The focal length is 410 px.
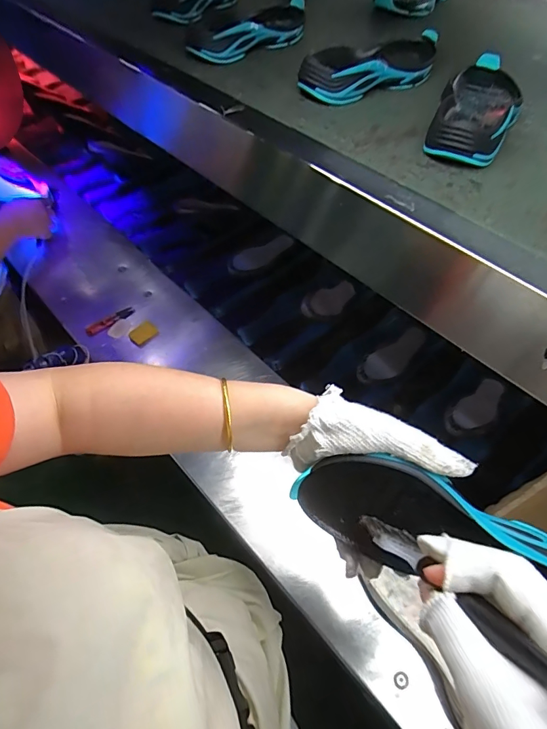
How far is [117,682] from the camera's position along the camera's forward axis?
0.585 feet

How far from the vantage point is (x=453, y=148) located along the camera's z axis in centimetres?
40.3

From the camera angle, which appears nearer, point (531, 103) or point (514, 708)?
point (514, 708)

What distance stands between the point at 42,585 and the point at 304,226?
1.573 ft

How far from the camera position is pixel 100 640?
0.18 m

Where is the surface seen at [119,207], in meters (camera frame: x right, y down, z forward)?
(-0.434, -0.443, 1.156)

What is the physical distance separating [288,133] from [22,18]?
0.64 meters

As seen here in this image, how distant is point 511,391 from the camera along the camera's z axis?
664 mm

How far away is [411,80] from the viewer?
0.52 metres

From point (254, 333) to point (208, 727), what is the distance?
718mm

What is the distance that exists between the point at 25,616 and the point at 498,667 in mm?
221

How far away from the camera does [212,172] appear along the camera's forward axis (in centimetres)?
54.1

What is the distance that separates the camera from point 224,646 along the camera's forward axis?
31.5 centimetres

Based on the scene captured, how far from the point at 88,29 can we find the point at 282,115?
1.257 ft

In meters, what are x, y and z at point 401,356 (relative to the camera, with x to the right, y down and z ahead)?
(0.254, -0.016, 0.811)

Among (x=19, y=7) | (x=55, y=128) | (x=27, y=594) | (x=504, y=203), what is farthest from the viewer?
(x=55, y=128)

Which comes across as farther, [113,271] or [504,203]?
[113,271]

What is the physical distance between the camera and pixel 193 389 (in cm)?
32.6

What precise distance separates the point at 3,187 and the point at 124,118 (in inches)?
19.64

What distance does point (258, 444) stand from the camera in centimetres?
33.4

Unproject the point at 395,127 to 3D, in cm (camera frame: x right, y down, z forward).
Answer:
(13.9, -27.1, 46.9)

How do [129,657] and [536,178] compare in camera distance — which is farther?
[536,178]

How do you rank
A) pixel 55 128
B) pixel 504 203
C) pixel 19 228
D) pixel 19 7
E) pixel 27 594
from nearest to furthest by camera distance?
1. pixel 27 594
2. pixel 504 203
3. pixel 19 7
4. pixel 19 228
5. pixel 55 128
